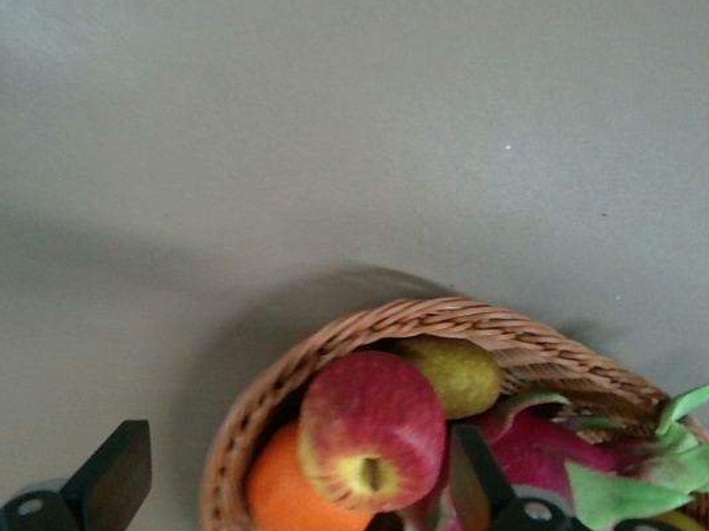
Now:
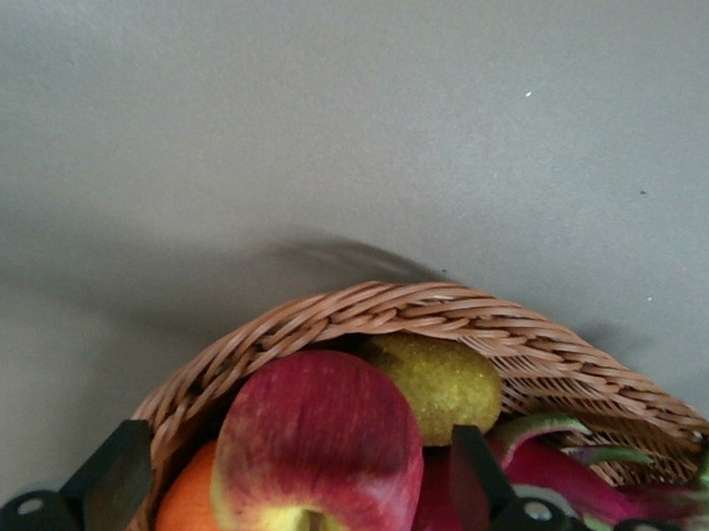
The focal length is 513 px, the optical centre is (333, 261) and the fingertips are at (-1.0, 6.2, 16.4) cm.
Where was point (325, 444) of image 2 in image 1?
[378, 412]
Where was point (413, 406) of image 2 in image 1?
[435, 388]
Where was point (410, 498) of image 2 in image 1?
[438, 446]
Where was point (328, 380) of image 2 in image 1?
[376, 370]
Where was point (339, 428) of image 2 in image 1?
[387, 401]
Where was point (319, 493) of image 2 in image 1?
[378, 444]
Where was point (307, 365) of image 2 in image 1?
[360, 361]
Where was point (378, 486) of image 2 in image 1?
[416, 437]
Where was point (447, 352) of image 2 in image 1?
[457, 348]
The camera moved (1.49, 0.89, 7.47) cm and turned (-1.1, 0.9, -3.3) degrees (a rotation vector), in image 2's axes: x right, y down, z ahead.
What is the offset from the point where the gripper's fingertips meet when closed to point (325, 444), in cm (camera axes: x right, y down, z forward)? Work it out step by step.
Same point in image 1: (378, 412)
Lens distortion: small
Without the rotation = (378, 412) rotated by (1.1, -0.9, 3.3) degrees = (361, 403)
Shift in y = 403 - 444 = -41 px
Pixels from centre = 403 - 261 = 142 px
Depth = (focal length × move down - pixels from centre × move ahead) / shift = (513 × 0.89 - 142 × 7.47) / (-41) = (456.57 - 1060.74) / (-41) = -604.17 / (-41) = 14.7 cm
Right of the camera = (x - centre x) × depth / focal length = (325 - 333) × 14.7 / 513 = -0.2 cm
Down from the camera = (y - centre y) × depth / focal length = (444 - 261) × 14.7 / 513 = 5.2 cm
Offset = (right, down, depth) - fingertips = (-0.2, 5.2, 14.7) - (-1.0, 6.2, 16.4) = (0.8, -1.0, -1.7) cm
Between the fingers? maybe
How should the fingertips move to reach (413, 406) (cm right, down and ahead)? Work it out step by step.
Same point in image 1: (435, 388)
Lens distortion: small
Without the rotation = (435, 388) rotated by (1.1, -0.9, 3.3) degrees = (419, 383)
Shift in y = 383 - 406 = -23 px
Pixels from centre = 383 - 261 = 122 px
Depth = (focal length × move down - pixels from centre × move ahead) / shift = (513 × 0.89 - 122 × 7.47) / (-23) = (456.57 - 911.34) / (-23) = -454.77 / (-23) = 19.8 cm
Right of the camera = (x - centre x) × depth / focal length = (413 - 333) × 19.8 / 513 = 3.1 cm
Down from the camera = (y - centre y) × depth / focal length = (406 - 261) × 19.8 / 513 = 5.6 cm
Offset = (right, down, depth) - fingertips = (3.1, 5.6, 19.8) - (-1.0, 6.2, 16.4) = (4.1, -0.6, 3.4) cm
Between the fingers? no
